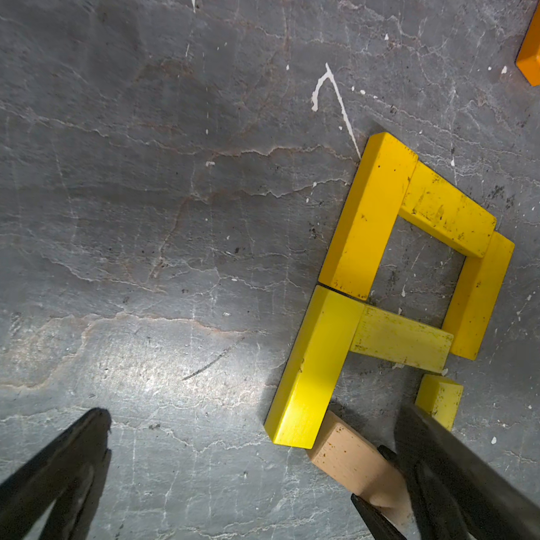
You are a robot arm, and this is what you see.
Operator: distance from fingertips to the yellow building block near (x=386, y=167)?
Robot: Roughly 0.150 m.
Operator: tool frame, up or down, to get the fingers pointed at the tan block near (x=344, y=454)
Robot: Down.
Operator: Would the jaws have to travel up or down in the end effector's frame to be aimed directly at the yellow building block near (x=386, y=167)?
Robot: Up.
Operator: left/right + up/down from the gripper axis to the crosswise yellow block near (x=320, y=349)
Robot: 0.039 m right and 0.038 m down.
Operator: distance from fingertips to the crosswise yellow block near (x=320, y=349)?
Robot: Roughly 0.092 m.
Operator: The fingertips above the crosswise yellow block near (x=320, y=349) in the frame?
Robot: No.
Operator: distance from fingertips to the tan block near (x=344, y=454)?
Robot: Roughly 0.131 m.
